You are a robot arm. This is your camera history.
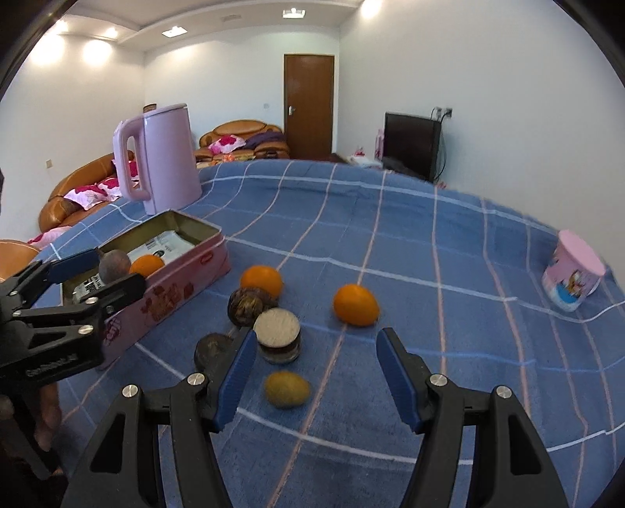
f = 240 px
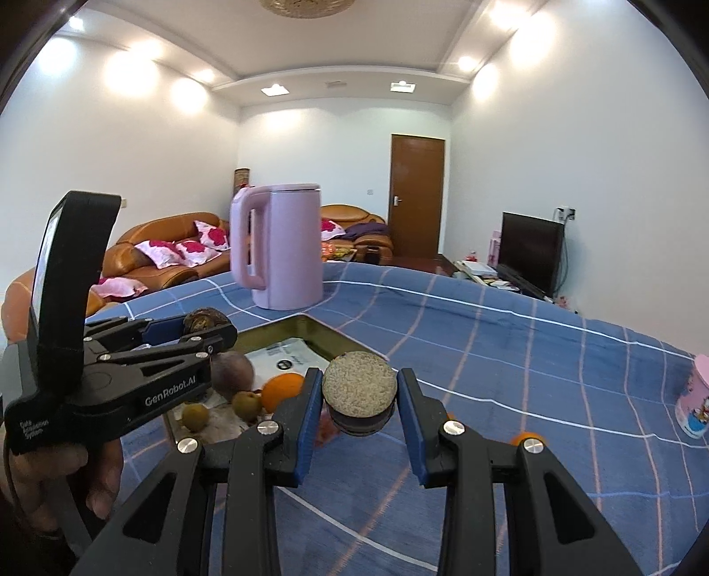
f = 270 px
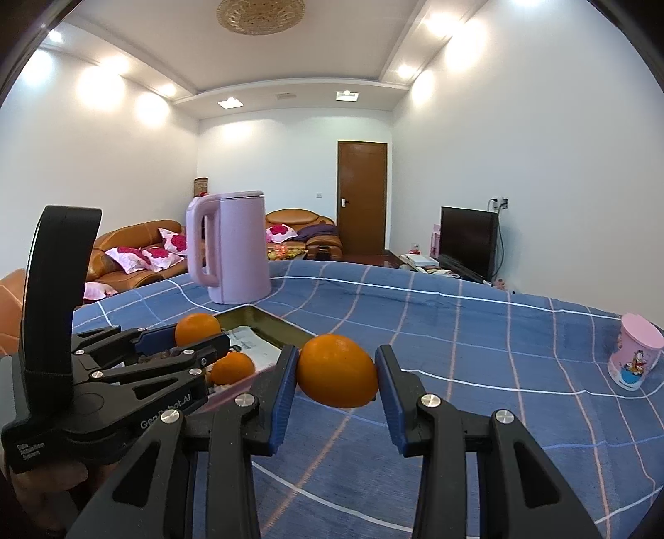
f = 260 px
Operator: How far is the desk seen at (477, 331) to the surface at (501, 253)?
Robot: They're about 1439 mm apart.
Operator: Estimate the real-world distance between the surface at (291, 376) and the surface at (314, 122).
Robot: approx 4731 mm
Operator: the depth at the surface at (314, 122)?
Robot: It's roughly 3815 mm from the lens.
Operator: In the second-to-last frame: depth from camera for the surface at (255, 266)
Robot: Its depth is about 434 mm.
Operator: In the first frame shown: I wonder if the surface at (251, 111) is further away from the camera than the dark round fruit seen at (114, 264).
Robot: yes
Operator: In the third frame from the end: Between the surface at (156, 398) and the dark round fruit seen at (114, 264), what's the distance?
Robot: The distance is about 236 mm.
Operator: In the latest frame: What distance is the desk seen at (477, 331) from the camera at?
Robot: Close to 346 mm.
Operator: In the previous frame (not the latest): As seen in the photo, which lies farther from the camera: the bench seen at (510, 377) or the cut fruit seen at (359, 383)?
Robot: Looks like the bench.
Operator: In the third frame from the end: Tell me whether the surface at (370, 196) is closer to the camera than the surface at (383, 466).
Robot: no
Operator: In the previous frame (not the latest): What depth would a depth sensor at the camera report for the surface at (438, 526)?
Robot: Around 132 mm.
